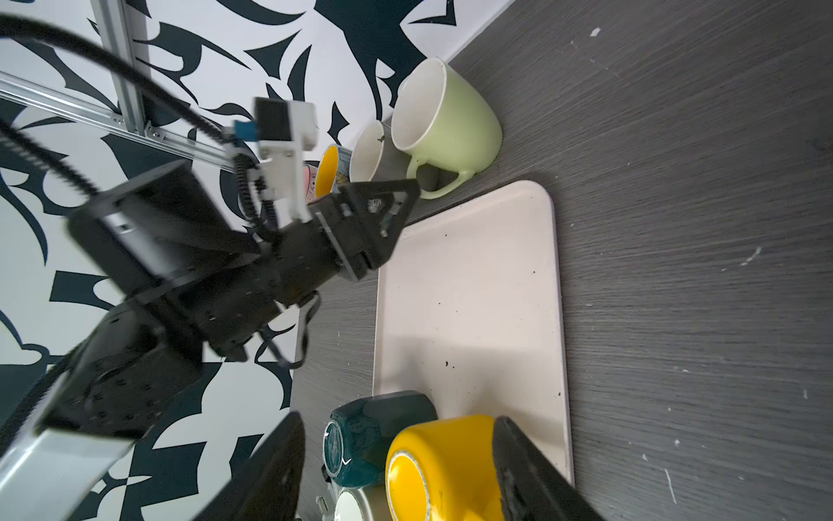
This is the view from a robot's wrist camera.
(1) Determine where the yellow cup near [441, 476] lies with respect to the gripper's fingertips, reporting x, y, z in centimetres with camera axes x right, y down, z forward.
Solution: 2.7, 8.9, 10.9
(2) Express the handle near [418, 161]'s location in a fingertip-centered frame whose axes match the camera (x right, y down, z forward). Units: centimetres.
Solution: 1.6, -14.6, 20.0
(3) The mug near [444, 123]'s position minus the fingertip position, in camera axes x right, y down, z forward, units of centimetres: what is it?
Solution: 3.9, -17.0, 17.4
